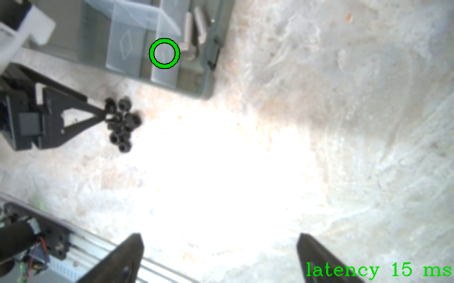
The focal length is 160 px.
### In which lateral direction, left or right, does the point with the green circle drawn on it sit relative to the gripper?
Left, as far as I can tell.

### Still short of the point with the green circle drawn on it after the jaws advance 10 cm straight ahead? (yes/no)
Yes.

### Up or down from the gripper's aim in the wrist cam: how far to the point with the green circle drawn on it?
Roughly 10.2 cm up.

